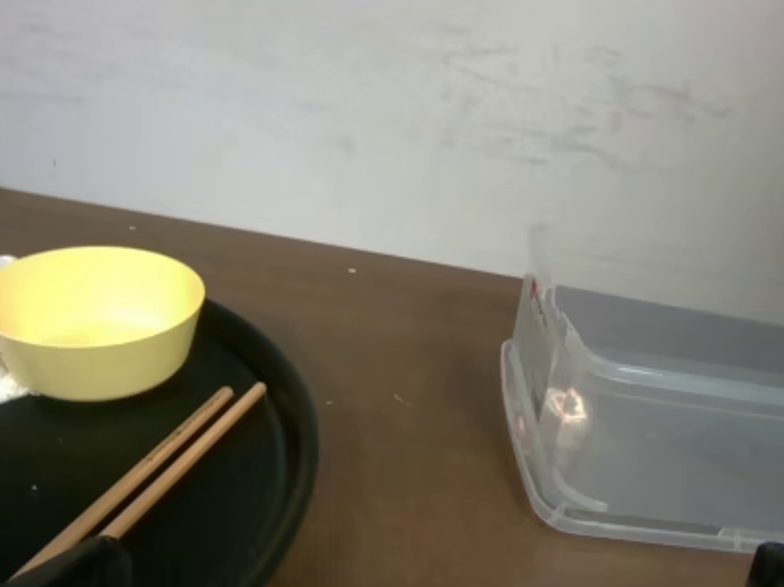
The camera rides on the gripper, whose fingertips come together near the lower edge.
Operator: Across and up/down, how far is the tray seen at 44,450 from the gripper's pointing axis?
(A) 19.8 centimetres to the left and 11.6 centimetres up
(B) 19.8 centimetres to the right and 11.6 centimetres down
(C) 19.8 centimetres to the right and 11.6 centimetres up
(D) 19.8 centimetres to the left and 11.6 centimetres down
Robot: D
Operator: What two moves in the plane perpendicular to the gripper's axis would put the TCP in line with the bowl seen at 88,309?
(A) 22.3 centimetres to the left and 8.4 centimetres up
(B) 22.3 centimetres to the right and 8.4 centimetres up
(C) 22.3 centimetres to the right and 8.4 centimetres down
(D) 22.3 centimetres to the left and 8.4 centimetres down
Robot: D
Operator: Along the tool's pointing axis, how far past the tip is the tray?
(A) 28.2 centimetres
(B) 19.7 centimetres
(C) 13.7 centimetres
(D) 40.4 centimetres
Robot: B
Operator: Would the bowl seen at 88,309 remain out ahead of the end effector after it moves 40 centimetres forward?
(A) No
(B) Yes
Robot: A
